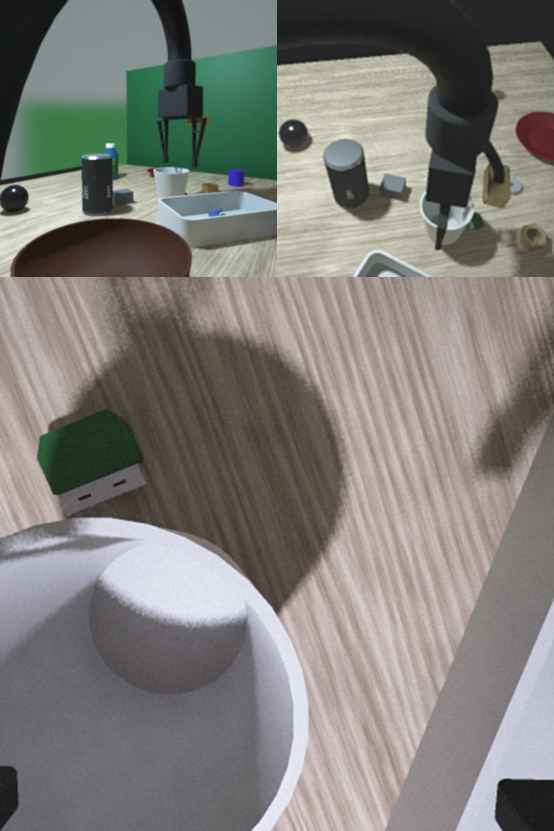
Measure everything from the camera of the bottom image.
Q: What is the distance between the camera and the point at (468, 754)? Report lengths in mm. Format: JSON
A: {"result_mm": 163}
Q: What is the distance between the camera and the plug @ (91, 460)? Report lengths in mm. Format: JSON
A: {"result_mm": 170}
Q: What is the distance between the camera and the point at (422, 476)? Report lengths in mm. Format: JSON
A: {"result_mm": 181}
